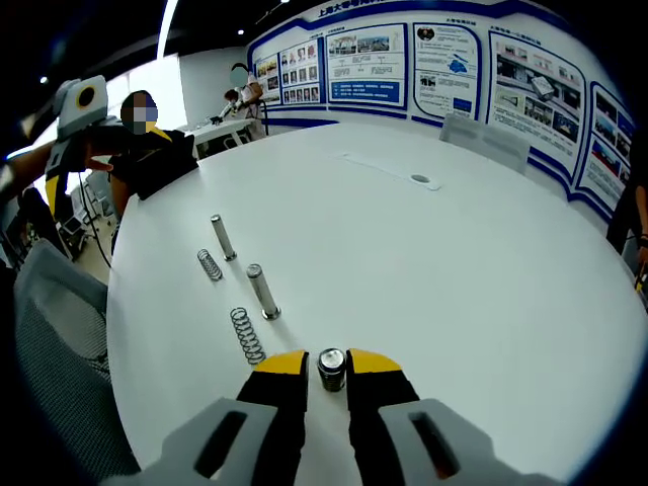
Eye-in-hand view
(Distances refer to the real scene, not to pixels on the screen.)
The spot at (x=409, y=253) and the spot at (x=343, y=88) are 109.2 in apart.
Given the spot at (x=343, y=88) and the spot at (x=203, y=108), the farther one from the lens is the spot at (x=203, y=108).
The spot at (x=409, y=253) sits 9.2 in from the camera.
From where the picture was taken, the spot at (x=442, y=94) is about 54.2 in away.
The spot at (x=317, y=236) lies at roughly 10.4 in from the camera.
